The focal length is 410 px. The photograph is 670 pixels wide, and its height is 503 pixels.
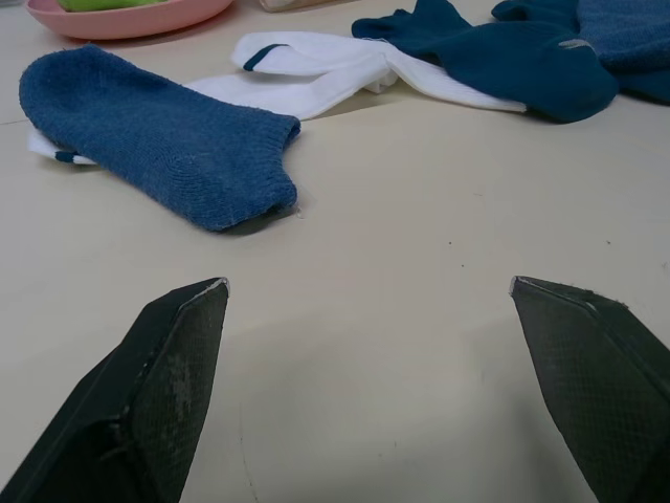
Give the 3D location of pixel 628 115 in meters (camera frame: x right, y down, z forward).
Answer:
(0.152, -0.069, 0.210)

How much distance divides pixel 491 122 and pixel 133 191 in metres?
0.180

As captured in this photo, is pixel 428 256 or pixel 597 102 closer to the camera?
pixel 428 256

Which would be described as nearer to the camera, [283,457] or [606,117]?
[283,457]

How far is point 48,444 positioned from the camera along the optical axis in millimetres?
53

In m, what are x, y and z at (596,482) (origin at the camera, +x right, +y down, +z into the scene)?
(0.045, 0.040, 0.070)

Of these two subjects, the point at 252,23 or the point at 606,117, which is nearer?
the point at 606,117

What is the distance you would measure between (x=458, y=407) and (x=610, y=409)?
0.047 m

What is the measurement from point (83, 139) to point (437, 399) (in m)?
0.197

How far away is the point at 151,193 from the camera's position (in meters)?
0.182

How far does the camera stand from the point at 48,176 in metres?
0.206

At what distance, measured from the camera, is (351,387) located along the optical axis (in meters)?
0.114

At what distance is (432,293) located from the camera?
13.4cm

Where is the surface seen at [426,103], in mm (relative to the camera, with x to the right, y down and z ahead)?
(53, -84, 236)

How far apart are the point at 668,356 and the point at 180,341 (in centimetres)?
7.6

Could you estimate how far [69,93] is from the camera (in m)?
0.224

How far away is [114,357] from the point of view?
0.063 m

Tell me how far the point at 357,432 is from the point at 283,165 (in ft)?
0.428

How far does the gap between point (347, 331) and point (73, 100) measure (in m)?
0.204

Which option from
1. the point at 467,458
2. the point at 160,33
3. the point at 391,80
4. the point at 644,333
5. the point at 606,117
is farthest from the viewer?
the point at 160,33

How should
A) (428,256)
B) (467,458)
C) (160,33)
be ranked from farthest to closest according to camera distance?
(160,33) > (428,256) > (467,458)

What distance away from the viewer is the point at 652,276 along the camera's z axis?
0.132 meters

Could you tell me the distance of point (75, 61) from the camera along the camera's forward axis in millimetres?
224
